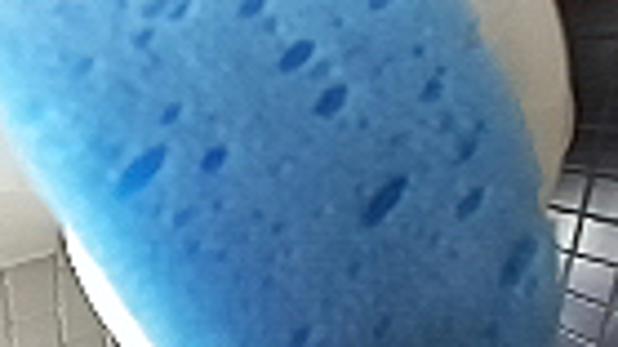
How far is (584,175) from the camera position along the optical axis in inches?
18.16

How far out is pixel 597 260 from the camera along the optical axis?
46.2cm

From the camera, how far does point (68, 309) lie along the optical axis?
787 millimetres

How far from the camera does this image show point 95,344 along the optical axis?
838 millimetres

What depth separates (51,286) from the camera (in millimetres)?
758

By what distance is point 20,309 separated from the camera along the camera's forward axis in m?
0.729

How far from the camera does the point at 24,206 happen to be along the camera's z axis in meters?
0.523

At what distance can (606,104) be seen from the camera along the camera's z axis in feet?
1.439

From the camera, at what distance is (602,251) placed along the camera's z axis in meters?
0.455
